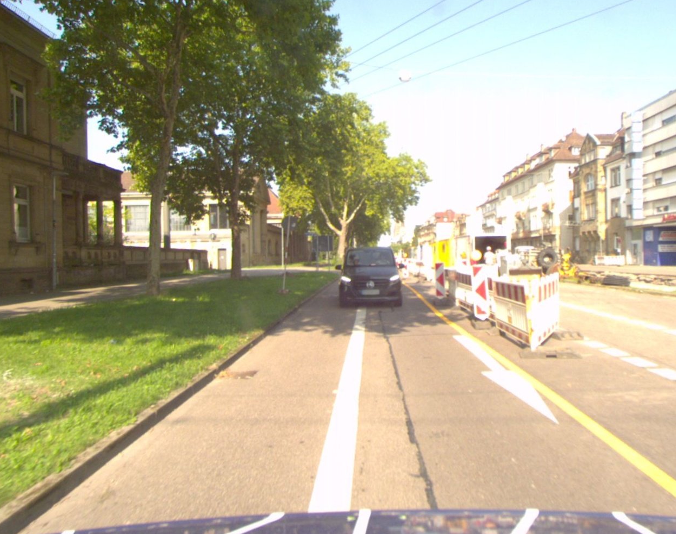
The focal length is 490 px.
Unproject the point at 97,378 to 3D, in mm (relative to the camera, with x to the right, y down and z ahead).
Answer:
(-3048, 1434, 6542)

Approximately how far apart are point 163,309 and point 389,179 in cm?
4309

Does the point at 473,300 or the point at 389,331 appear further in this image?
the point at 389,331

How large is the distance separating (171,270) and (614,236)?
159ft

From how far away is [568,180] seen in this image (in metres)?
71.7

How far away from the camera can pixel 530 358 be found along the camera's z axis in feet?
22.6

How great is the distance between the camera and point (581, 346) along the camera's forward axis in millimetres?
8011

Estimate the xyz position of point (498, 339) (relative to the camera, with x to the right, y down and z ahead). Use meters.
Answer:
(3.03, 1.36, 9.09)

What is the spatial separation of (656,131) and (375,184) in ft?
98.5

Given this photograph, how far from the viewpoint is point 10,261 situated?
57.0 feet

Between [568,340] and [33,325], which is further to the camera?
[33,325]

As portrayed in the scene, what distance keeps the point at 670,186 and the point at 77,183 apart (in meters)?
47.7

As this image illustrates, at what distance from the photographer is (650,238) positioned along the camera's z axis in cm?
4757

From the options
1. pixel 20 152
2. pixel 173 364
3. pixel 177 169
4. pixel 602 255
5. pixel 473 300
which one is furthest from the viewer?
pixel 602 255

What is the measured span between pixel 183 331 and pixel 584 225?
6096cm

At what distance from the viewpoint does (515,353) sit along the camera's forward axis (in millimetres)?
7767

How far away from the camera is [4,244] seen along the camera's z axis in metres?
17.1

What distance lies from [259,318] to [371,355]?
4.84 metres

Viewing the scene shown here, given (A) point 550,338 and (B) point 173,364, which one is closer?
(B) point 173,364

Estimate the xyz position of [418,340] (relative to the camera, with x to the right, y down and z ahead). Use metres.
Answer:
(1.59, 1.43, 9.53)

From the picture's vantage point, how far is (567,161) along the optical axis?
7181cm

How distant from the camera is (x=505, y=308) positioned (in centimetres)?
831

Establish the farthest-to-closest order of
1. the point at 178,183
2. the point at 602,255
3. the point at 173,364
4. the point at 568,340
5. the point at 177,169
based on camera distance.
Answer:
the point at 602,255, the point at 177,169, the point at 178,183, the point at 568,340, the point at 173,364
